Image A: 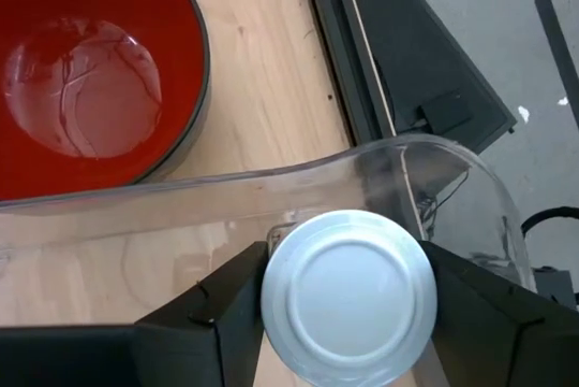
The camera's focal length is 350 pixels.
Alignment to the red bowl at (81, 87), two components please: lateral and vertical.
0.115 m left, then 0.046 m up.
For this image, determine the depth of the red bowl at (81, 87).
Roughly 0.157 m.
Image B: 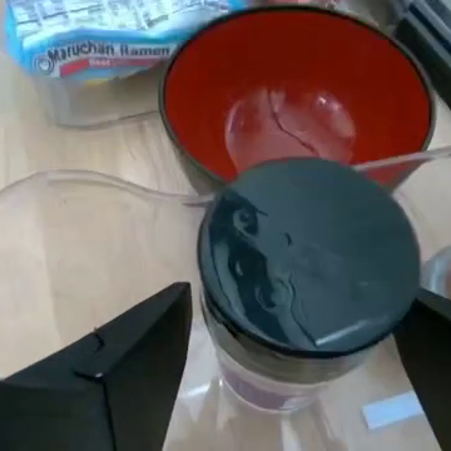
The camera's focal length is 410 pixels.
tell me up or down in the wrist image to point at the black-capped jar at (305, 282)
Up.
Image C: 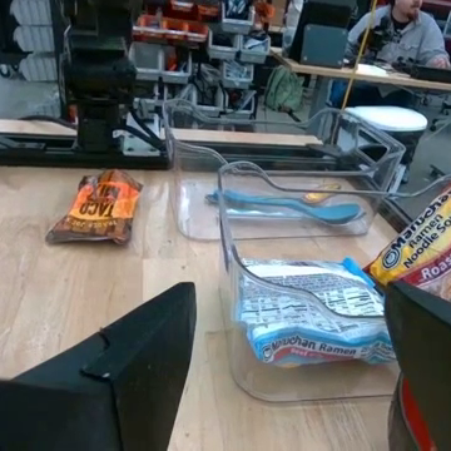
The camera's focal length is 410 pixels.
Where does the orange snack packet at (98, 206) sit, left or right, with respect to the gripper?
Left.
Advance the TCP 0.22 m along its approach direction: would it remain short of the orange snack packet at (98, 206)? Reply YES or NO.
YES.
